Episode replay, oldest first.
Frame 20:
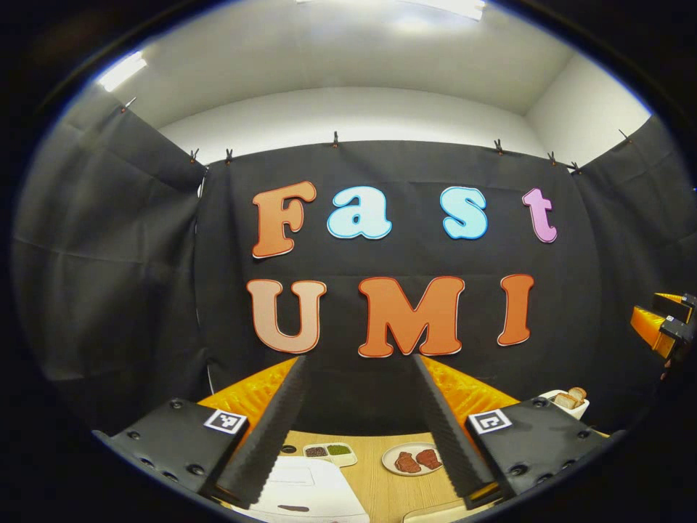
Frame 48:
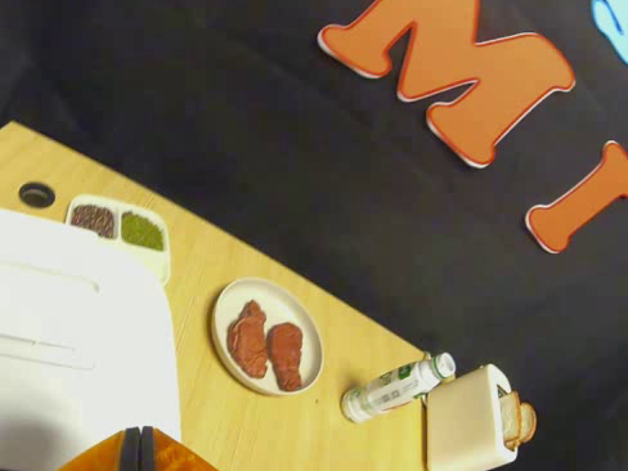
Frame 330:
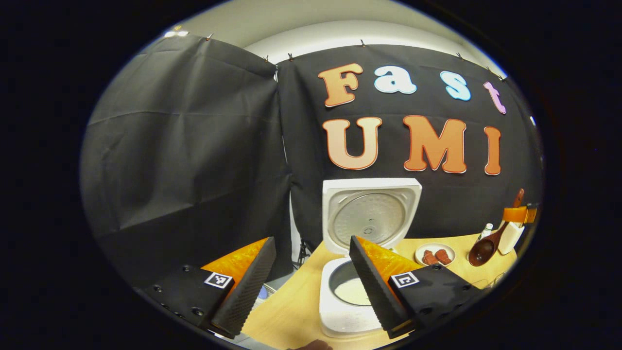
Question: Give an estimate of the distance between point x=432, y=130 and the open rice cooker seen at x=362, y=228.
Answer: 0.641 m or so.

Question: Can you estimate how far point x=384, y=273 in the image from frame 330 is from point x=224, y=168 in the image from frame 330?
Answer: Around 0.685 m.

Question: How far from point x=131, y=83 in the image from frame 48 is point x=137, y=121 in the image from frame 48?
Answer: Straight line: 0.084 m.

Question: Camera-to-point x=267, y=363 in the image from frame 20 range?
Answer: The depth is 0.826 m.

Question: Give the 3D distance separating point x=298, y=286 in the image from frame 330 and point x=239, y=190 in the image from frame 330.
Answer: Around 0.542 m.

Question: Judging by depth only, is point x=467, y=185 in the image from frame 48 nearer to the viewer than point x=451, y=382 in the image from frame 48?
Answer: yes

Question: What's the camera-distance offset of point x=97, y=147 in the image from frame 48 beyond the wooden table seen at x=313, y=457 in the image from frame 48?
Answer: Point x=97, y=147 in the image from frame 48 is 0.175 m farther back.

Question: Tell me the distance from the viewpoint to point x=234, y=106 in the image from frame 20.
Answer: I'd estimate 1.104 m.

